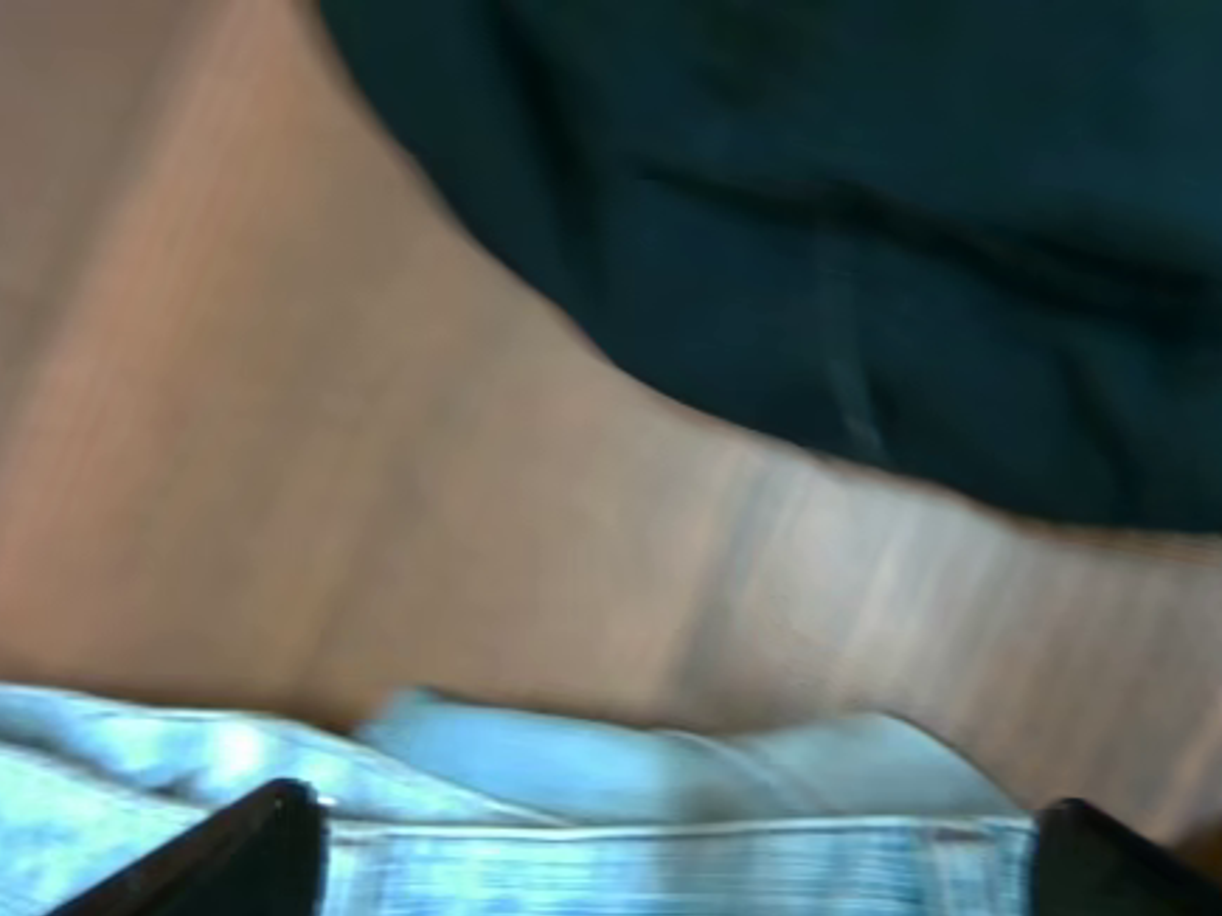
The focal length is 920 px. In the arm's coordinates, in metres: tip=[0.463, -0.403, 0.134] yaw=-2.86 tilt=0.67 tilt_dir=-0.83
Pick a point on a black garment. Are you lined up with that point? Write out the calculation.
Black garment: pixel (964, 234)
Going straight down, the gripper lands at: (856, 721)
Offset right in the picture: about 0.030 m
Offset up in the picture: about 0.091 m
Picture right, in the arm's axes = (cos(yaw), sin(yaw)) = (cos(-2.86), sin(-2.86)) = (-0.961, -0.278)
Picture up, in the arm's axes = (-sin(yaw), cos(yaw)) = (0.278, -0.961)
Move = offset right * picture right + offset up * picture up = 0.030 * (-0.961, -0.278) + 0.091 * (0.278, -0.961) = (-0.004, -0.096) m
Goal = tip + move = (0.463, -0.403) + (-0.004, -0.096) = (0.459, -0.499) m
Distance to move = sqrt((-0.004)^2 + (-0.096)^2) = 0.096 m
Lined up (within 0.02 m)? 0.096 >= 0.02, so no
